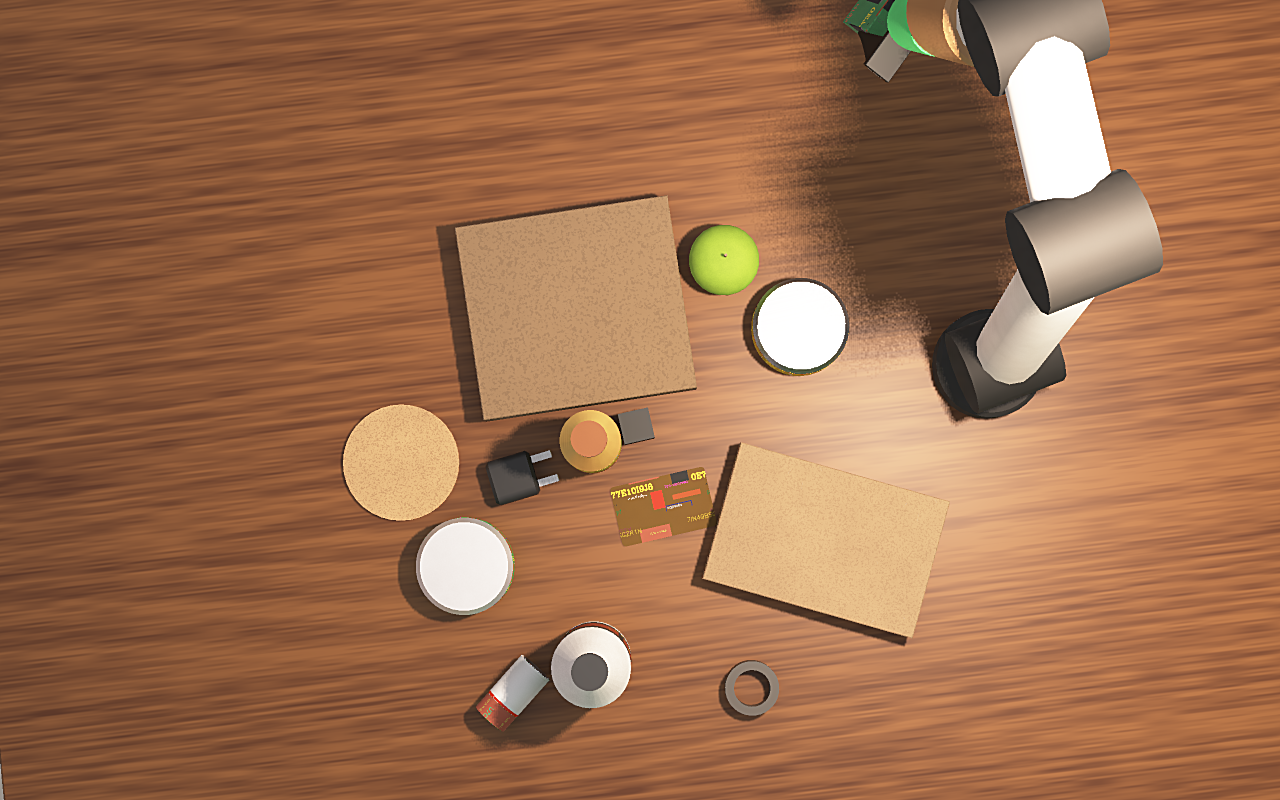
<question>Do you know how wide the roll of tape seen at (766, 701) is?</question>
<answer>I'd put it at 0.05 m.</answer>
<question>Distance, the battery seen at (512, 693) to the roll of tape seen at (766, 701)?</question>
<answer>Just about 0.22 m.</answer>
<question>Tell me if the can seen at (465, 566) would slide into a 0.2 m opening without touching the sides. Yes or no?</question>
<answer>yes</answer>
